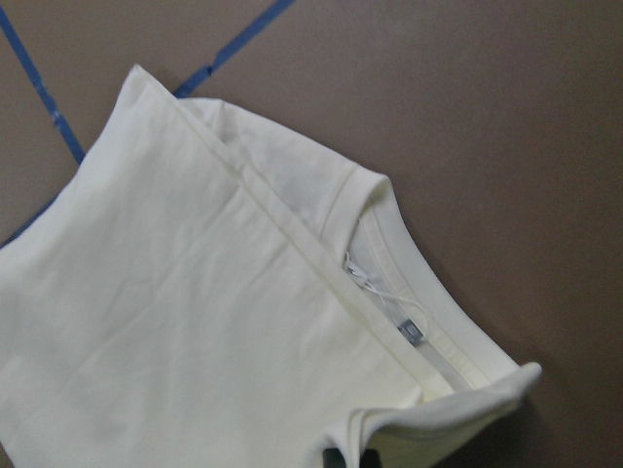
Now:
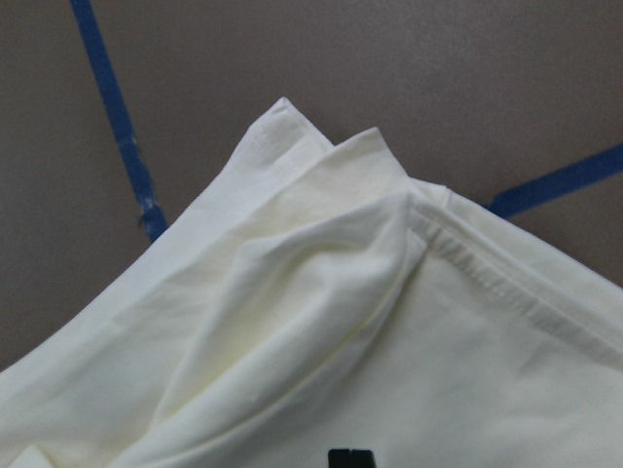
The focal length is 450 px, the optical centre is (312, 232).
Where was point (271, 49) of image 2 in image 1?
[127, 44]
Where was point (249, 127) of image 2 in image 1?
[122, 85]
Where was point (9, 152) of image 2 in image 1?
out of view
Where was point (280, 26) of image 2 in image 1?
[130, 31]
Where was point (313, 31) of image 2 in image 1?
[146, 28]
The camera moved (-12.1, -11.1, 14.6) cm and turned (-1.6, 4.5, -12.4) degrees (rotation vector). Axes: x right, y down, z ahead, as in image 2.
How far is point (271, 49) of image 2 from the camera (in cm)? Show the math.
Same point in image 1: (127, 44)
Lens distortion: small
With the camera's turn undone = (127, 44) rotated by (1.6, -4.5, 12.4) degrees = (131, -18)
Parallax in x = 131 - 271 = -140 px
Pixels from centre = 131 - 312 = -181 px
Depth = (focal length * move right - pixels from centre * move ahead) / parallax = (450 * (-12.1) - (-181) * 14.6) / (-140) = (-5445 - (-2642.6)) / (-140) = -2802.4 / (-140) = 20.0 cm
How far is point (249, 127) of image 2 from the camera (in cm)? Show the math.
Same point in image 1: (122, 85)
Lens distortion: small
With the camera's turn undone = (122, 85) rotated by (1.6, -4.5, 12.4) degrees = (116, 22)
Parallax in x = 116 - 249 = -133 px
Pixels from centre = 116 - 312 = -196 px
Depth = (focal length * move right - pixels from centre * move ahead) / parallax = (450 * (-12.1) - (-196) * 14.6) / (-133) = (-5445 - (-2861.6)) / (-133) = -2583.4 / (-133) = 19.4 cm
